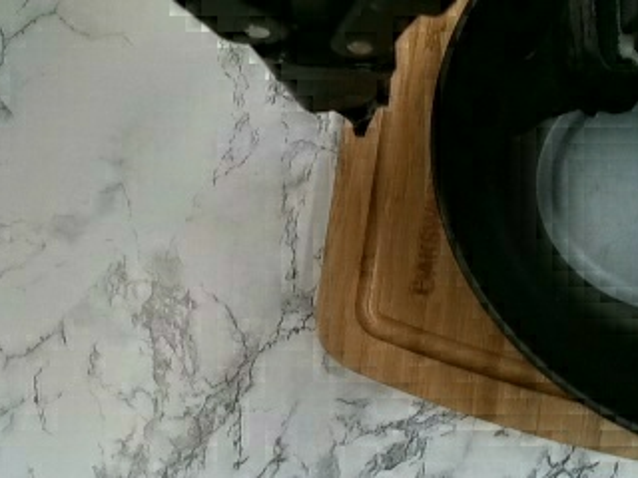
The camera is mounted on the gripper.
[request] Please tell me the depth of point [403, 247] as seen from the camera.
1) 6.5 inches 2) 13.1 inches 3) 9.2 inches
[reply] 3) 9.2 inches
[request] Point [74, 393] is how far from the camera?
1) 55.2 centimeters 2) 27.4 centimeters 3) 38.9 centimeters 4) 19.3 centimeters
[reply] 2) 27.4 centimeters
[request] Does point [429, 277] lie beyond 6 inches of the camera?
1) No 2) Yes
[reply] 2) Yes
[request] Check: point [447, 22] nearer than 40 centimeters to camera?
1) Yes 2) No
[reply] 1) Yes
